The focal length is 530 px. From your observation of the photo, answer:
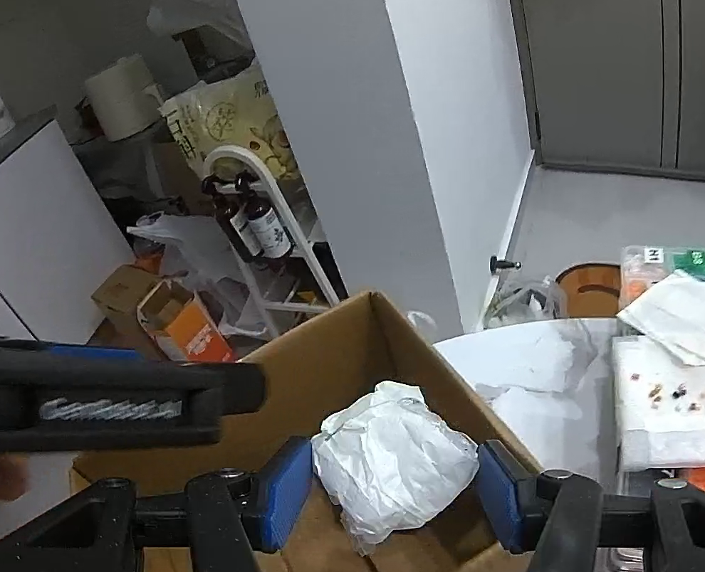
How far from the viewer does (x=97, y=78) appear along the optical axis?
1.499 m

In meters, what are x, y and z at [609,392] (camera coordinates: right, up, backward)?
(0.163, -0.066, -0.305)

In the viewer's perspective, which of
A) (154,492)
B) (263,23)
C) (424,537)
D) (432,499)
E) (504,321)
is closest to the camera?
(432,499)

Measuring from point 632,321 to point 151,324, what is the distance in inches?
47.05

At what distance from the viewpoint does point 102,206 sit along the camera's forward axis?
5.300 ft

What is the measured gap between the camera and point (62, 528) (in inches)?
2.89

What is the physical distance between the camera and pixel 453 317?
43.24 inches

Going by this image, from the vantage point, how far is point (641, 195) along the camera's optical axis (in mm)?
1504

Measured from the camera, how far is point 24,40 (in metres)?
1.632

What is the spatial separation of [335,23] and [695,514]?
2.600 ft

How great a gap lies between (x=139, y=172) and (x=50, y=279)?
46.2cm

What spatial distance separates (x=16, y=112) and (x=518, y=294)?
1.878 meters

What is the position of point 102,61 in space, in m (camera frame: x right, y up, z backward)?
(-1.050, 0.940, -1.894)

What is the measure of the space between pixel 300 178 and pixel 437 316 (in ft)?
1.320

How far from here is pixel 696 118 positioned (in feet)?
4.472

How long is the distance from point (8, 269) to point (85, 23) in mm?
1120

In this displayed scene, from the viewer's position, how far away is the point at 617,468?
218 millimetres

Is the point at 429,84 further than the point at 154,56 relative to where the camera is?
No

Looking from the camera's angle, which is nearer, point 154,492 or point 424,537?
point 424,537

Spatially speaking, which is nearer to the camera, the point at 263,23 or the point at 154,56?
the point at 263,23

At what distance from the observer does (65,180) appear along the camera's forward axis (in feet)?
4.838

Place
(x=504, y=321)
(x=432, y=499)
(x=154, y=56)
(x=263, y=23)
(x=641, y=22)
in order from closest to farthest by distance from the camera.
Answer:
(x=432, y=499), (x=263, y=23), (x=504, y=321), (x=641, y=22), (x=154, y=56)

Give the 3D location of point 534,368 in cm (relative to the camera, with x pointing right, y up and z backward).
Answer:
(12.1, -5.5, -33.7)
